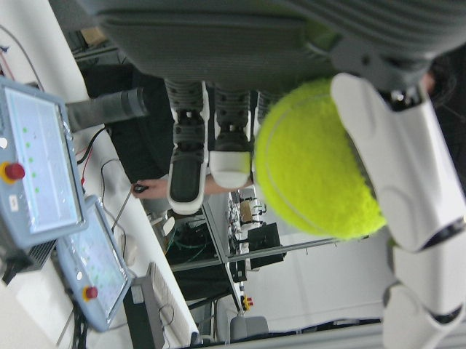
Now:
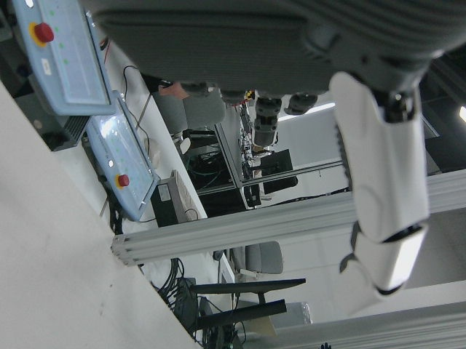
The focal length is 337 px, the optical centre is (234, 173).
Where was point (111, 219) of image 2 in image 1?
[75, 334]
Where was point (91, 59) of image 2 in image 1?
[66, 179]
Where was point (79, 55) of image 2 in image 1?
[53, 178]
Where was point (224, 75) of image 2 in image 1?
on the gripper
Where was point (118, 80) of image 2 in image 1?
[98, 180]
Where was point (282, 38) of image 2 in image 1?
on the gripper
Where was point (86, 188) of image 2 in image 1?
[49, 307]
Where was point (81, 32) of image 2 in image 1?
[59, 154]
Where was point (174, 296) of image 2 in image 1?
out of view
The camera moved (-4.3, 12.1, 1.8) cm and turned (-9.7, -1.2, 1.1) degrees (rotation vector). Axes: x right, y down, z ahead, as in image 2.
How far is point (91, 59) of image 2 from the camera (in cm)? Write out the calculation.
Same point in image 1: (66, 179)
Lens distortion: small
With the camera's turn undone = (66, 179) rotated by (9.7, 1.2, -1.1) degrees = (73, 125)
Parallax in y = 125 − 59 = 66 px
Pixels from centre = 125 − 173 = -48 px
Depth = (focal length × move down − pixels from centre × move ahead) ÷ parallax = (337 × 12.1 − (-48) × 1.8) ÷ 66 = (4077.7 − (-86.4)) ÷ 66 = 4164.1 ÷ 66 = 63.1 cm
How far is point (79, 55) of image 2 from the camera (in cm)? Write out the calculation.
Same point in image 1: (53, 178)
Lens distortion: small
With the camera's turn undone = (53, 178) rotated by (9.7, 1.2, -1.1) degrees = (60, 124)
Parallax in y = 124 − 55 = 69 px
Pixels from centre = 124 − 173 = -49 px
Depth = (focal length × move down − pixels from centre × move ahead) ÷ parallax = (337 × 12.1 − (-49) × 1.8) ÷ 69 = (4077.7 − (-88.2)) ÷ 69 = 4165.9 ÷ 69 = 60.4 cm
